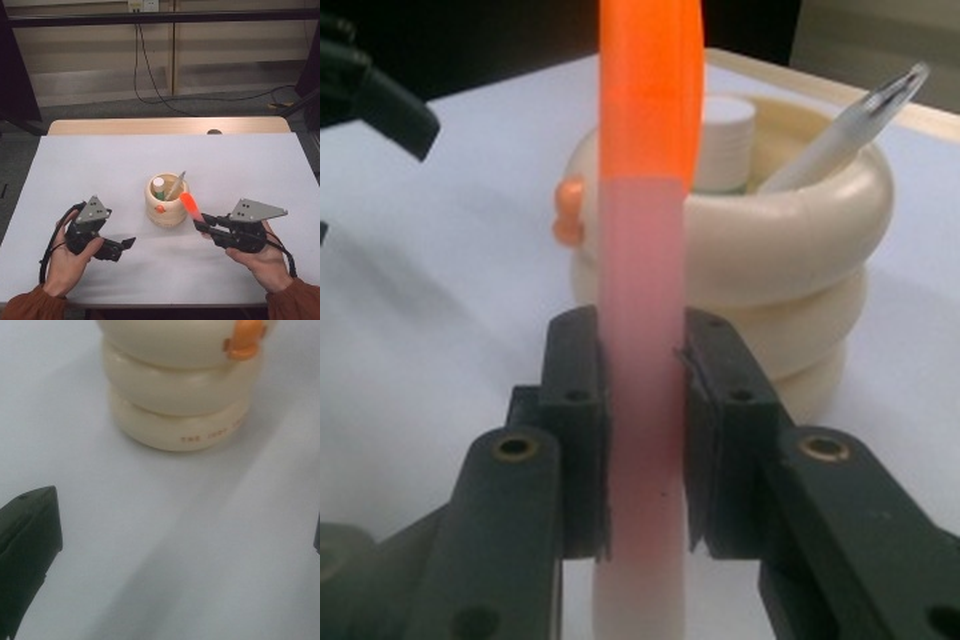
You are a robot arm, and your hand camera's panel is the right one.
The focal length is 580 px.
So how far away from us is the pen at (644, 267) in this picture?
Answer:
87 mm
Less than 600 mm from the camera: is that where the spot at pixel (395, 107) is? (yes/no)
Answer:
Yes
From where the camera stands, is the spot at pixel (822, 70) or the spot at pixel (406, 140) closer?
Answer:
The spot at pixel (406, 140)
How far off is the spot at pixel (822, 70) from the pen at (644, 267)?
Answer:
1799 mm
